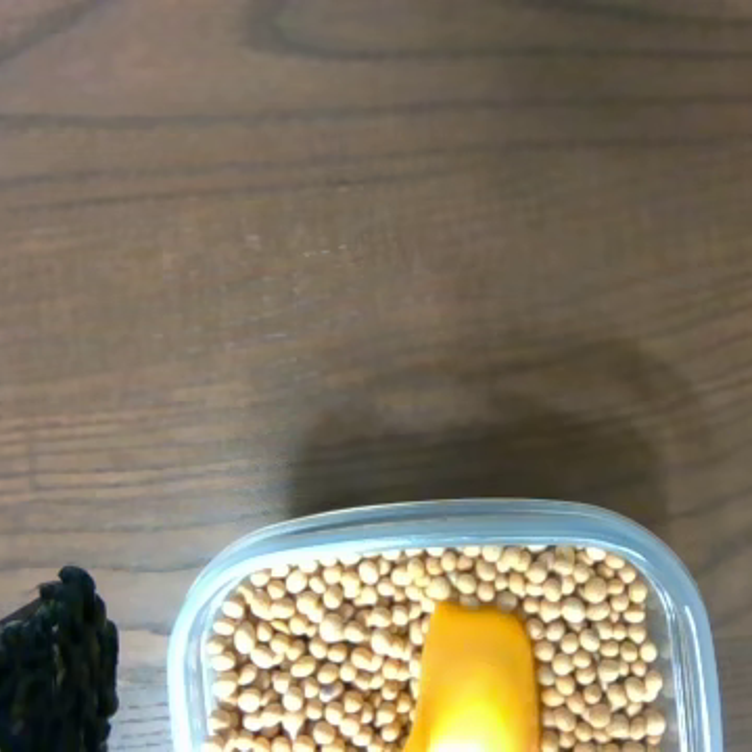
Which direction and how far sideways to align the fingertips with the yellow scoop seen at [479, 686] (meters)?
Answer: That's 0.015m right.
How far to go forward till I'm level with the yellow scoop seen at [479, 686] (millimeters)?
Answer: Around 65mm to go.
